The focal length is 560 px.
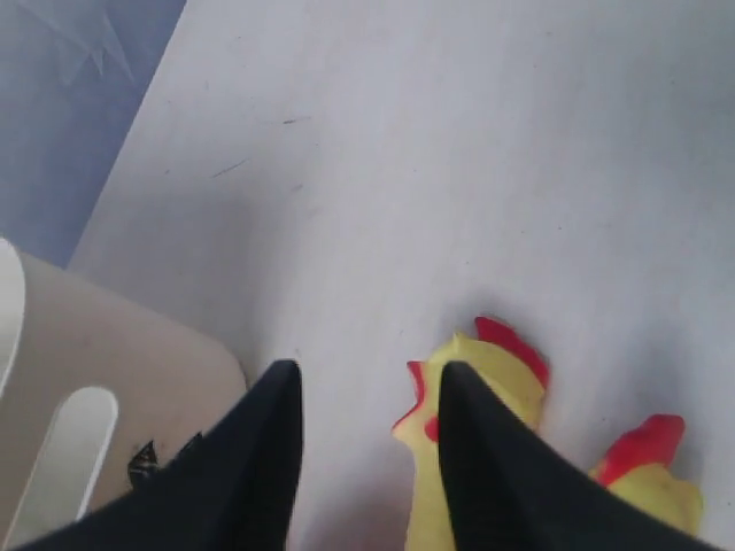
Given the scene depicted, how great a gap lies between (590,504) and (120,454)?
22.3 centimetres

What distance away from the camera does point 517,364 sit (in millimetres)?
238

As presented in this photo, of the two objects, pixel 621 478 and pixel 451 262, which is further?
pixel 451 262

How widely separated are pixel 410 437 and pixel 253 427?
151 mm

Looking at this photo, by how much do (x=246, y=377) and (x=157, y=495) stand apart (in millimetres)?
271

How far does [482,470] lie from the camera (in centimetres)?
8.2

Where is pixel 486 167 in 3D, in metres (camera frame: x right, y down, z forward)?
(0.066, -0.045, 0.309)

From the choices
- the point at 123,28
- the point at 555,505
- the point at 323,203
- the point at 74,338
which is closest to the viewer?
the point at 555,505

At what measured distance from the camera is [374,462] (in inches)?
10.81

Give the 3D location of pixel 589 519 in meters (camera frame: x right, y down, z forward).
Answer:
(0.026, 0.031, 0.065)

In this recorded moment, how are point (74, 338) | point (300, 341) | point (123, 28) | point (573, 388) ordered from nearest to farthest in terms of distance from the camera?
point (74, 338), point (573, 388), point (300, 341), point (123, 28)

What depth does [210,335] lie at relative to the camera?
0.359m

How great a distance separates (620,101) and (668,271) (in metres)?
0.093

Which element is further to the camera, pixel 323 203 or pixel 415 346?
pixel 323 203

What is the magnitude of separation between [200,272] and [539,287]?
0.229m

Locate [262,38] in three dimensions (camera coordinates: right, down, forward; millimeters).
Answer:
(-84, -172, 463)

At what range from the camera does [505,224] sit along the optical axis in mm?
290

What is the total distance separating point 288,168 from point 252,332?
11.6 cm

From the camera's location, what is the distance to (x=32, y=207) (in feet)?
1.828

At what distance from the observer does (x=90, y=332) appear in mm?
232

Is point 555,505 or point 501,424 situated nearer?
point 555,505

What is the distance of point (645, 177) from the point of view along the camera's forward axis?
26.5 centimetres

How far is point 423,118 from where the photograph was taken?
13.60 inches
